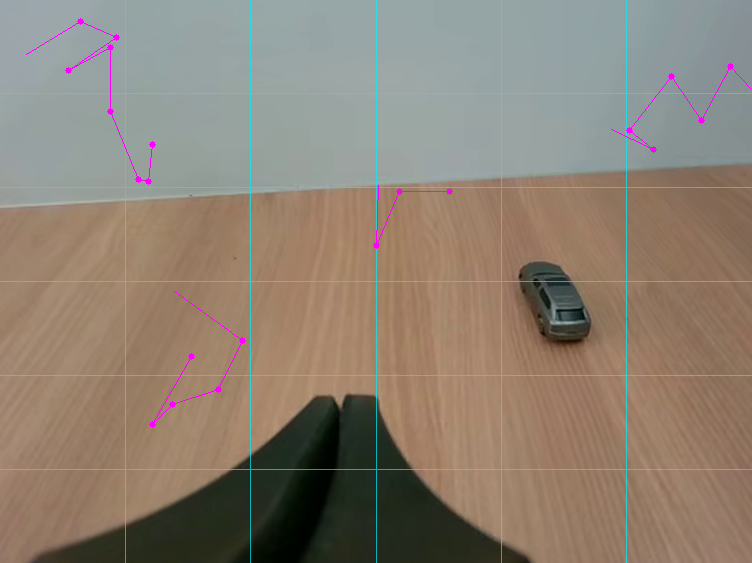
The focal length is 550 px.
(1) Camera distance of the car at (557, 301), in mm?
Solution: 313
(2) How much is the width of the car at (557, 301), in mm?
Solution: 28
